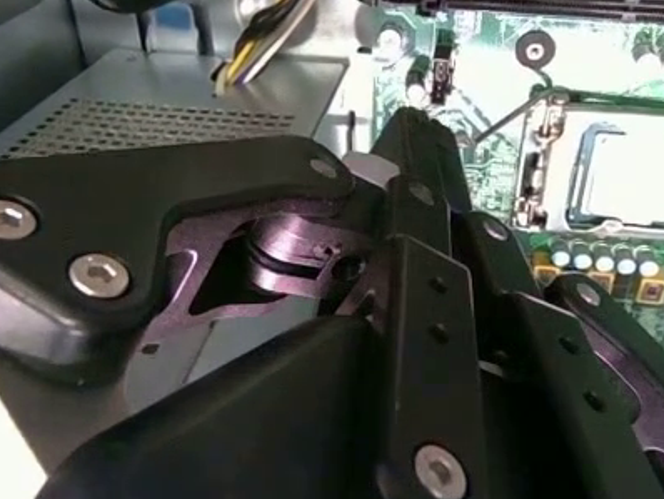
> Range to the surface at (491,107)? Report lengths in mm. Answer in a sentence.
The surface at (491,107) sits 206 mm from the camera.
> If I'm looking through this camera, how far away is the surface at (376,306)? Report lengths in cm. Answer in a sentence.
The surface at (376,306) is at a depth of 9.2 cm.
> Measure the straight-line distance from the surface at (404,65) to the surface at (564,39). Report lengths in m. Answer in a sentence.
The straight-line distance between the surface at (404,65) and the surface at (564,39) is 0.049 m.
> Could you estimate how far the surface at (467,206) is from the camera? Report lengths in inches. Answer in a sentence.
The z-distance from the camera to the surface at (467,206) is 5.3 in.
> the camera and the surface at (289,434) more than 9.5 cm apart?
no
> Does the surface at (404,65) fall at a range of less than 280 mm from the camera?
yes
